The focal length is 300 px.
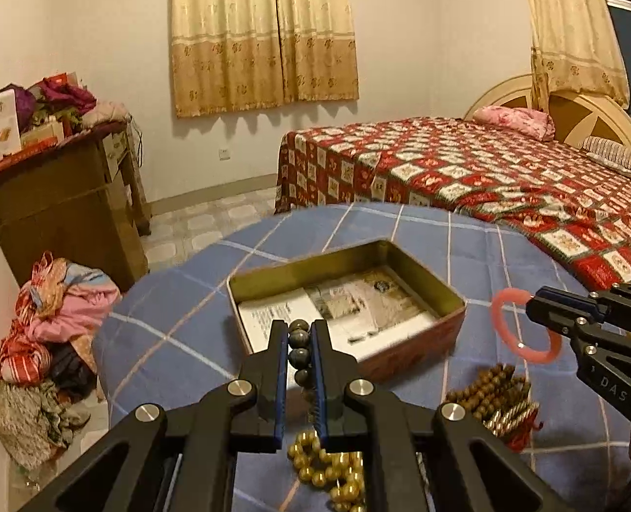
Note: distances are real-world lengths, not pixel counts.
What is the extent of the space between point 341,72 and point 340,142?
4.860ft

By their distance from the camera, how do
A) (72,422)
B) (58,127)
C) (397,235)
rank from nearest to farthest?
(397,235) < (72,422) < (58,127)

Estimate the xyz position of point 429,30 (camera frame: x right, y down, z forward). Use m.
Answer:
(1.219, -2.293, 2.285)

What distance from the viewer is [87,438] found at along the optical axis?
627 mm

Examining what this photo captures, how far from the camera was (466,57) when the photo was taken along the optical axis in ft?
6.794

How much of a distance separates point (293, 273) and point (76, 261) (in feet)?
3.603

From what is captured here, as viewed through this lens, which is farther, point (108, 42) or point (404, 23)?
point (404, 23)

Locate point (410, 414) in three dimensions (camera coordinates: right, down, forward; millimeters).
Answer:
(27, 43, 72)

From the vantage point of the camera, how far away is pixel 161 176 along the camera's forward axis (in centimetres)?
200.8

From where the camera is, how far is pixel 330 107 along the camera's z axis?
2.349 m

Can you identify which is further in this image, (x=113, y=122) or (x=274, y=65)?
(x=274, y=65)

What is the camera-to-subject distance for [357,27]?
2.033m

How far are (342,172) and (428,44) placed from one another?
2517 millimetres

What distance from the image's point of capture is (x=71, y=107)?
926mm

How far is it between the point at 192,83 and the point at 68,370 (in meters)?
1.904

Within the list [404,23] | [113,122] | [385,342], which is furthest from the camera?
[404,23]

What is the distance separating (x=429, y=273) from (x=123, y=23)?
236.8 cm

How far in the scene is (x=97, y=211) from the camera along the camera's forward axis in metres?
0.895

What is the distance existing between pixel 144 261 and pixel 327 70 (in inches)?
77.34

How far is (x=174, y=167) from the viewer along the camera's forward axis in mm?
2027

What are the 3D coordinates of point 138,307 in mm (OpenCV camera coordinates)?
(-217, 65, 322)

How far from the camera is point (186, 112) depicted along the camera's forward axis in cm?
180.7
